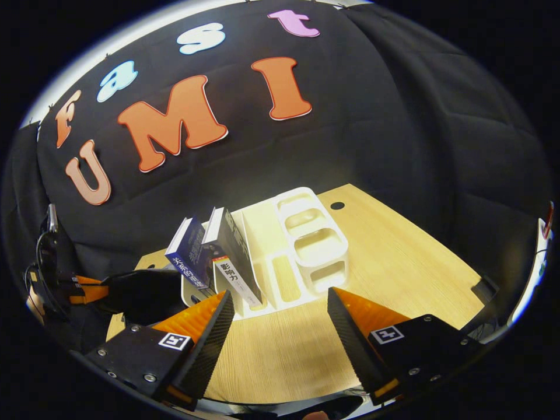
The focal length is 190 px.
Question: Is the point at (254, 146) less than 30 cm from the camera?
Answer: No

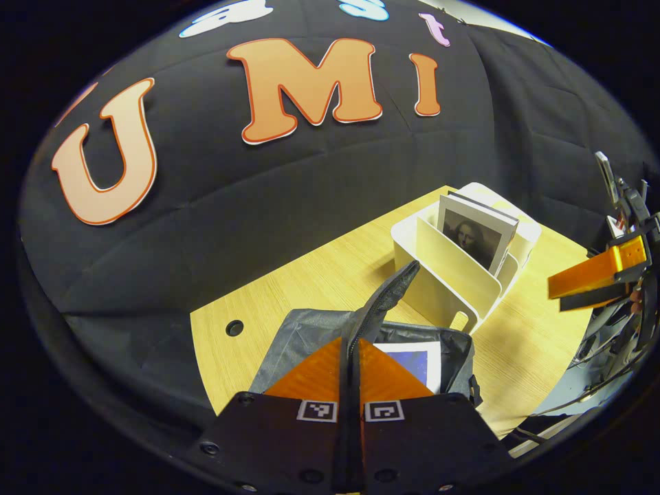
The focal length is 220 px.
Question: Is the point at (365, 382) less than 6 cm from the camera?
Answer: No

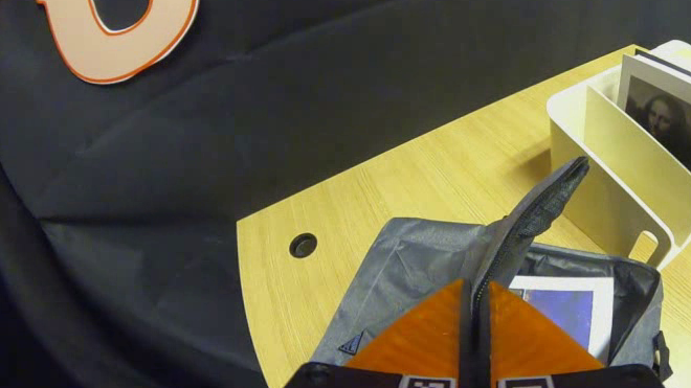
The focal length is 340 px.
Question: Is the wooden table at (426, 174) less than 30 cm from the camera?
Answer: No

